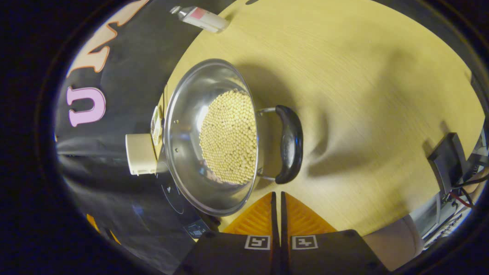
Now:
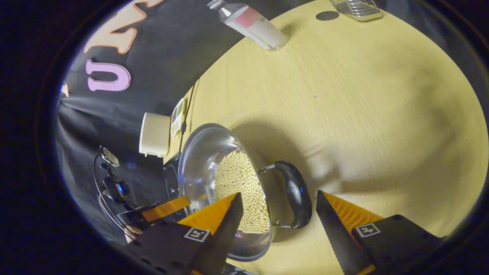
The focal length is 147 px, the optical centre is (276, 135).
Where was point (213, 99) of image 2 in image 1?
hidden
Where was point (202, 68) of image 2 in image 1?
[167, 73]
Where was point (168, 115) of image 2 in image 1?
[148, 131]
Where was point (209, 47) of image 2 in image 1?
[170, 52]
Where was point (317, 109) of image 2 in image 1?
[263, 43]
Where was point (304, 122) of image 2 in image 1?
[257, 53]
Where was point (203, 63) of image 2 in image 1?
[167, 67]
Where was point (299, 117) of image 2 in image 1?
[253, 52]
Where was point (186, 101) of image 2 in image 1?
[160, 107]
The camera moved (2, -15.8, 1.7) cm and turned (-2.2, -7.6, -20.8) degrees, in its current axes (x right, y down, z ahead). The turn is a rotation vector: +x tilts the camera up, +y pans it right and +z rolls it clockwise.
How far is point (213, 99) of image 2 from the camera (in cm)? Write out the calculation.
In image 1: hidden, so can't triangulate
Estimated depth ≈ 38.9 cm
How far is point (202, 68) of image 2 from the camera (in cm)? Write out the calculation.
In image 1: (167, 73)
Lens distortion: too large to triangulate
Estimated depth ≈ 45.0 cm
